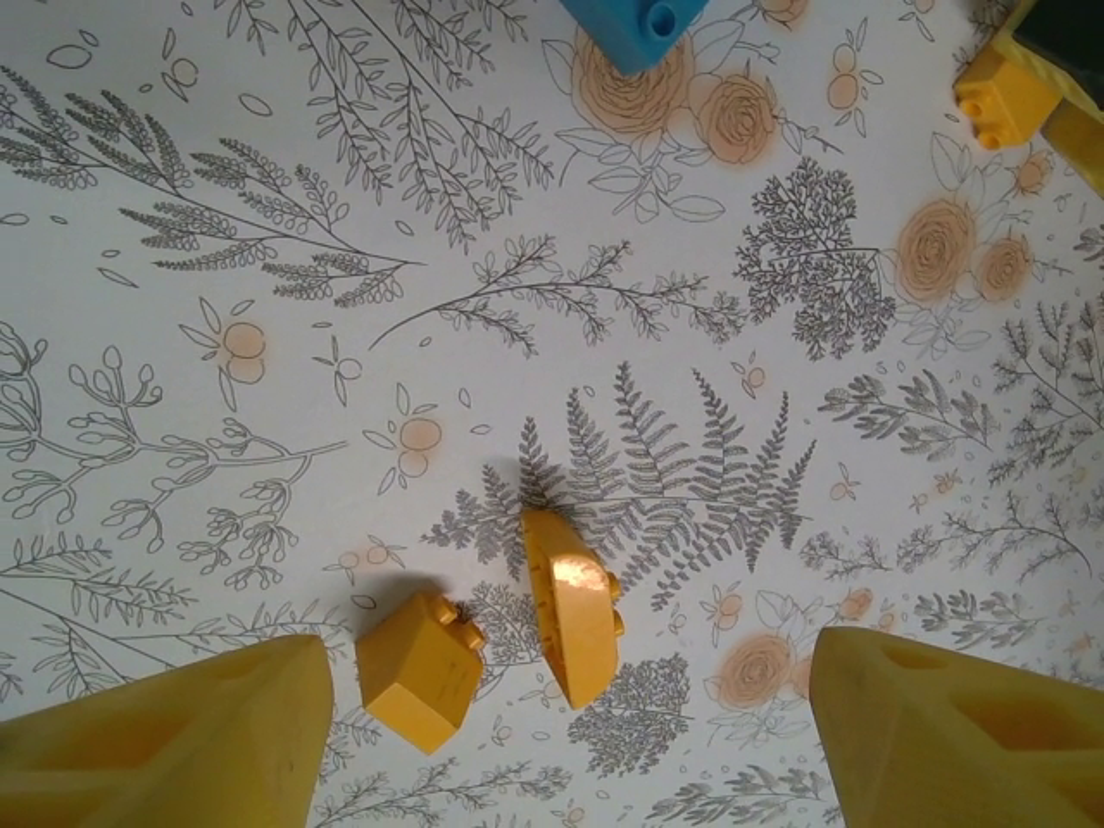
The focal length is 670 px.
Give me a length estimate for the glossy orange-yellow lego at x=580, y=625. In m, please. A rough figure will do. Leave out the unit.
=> 0.06
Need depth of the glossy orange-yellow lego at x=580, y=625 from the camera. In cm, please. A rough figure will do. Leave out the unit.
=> 22
